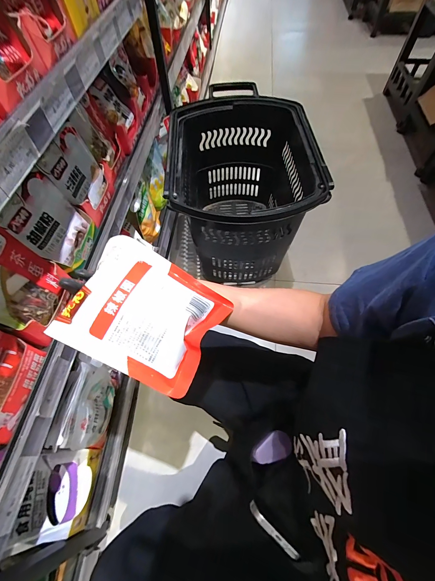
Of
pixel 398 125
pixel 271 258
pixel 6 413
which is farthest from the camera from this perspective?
pixel 398 125

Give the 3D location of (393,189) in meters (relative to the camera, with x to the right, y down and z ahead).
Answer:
(0.774, -0.443, 1.150)

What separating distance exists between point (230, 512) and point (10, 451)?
1.091ft

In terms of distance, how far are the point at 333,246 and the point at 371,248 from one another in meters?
0.138

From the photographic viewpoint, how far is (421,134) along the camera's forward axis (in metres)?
1.207

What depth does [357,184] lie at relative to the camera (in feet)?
3.846

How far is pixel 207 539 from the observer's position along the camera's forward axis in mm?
377

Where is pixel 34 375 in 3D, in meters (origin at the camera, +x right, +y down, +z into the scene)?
(-0.289, 0.134, 0.413)

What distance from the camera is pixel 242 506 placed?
393 mm

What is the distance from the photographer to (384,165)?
4.040 feet

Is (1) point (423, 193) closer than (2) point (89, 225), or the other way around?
(2) point (89, 225)

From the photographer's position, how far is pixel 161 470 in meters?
0.638

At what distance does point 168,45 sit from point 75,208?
0.878 meters

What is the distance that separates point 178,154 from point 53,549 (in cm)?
82.5

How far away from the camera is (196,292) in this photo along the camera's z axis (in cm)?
34.3

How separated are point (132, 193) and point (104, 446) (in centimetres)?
60.9

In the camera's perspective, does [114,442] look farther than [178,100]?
No

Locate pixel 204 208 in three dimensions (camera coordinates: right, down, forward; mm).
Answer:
(-49, -315, 1003)

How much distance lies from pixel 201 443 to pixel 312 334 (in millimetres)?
493

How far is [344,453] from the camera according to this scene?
0.664 ft

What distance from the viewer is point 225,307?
345mm

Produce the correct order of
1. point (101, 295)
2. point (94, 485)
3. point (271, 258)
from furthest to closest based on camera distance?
1. point (271, 258)
2. point (94, 485)
3. point (101, 295)

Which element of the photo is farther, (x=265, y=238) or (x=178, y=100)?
(x=178, y=100)
